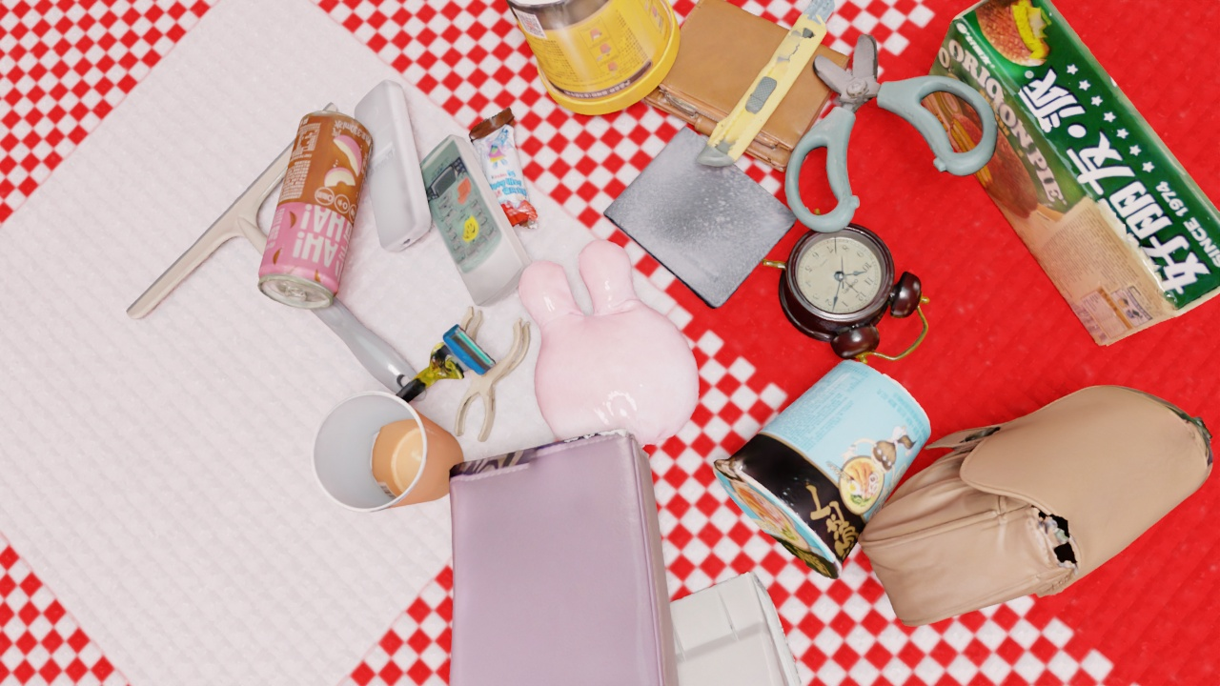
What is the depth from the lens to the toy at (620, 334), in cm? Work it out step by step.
Edges: (604, 240), (604, 431)
Actual size parallel to the image plane ≈ 14.2 cm
Size in pixels = 431 - 240 = 191 px
Focal length ≈ 870 px
Depth = focal length × actual size / size in pixels = 870 × 14.2 / 191 = 64.7 cm
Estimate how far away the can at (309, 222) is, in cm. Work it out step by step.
Edges: (340, 113), (291, 306)
Actual size parallel to the image plane ≈ 15.3 cm
Size in pixels = √((340 - 291)² + (306 - 113)²) = 199 px
Depth = focal length × actual size / size in pixels = 870 × 15.3 / 199 = 66.9 cm
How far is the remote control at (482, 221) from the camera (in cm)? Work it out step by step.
Edges: (435, 148), (508, 294)
Actual size parallel to the image plane ≈ 12.9 cm
Size in pixels = √((508 - 435)² + (294 - 148)²) = 163 px
Depth = focal length × actual size / size in pixels = 870 × 12.9 / 163 = 68.9 cm
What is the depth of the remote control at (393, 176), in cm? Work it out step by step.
Edges: (376, 85), (407, 246)
Actual size parallel to the image plane ≈ 13.4 cm
Size in pixels = √((407 - 376)² + (246 - 85)²) = 164 px
Depth = focal length × actual size / size in pixels = 870 × 13.4 / 164 = 71.1 cm
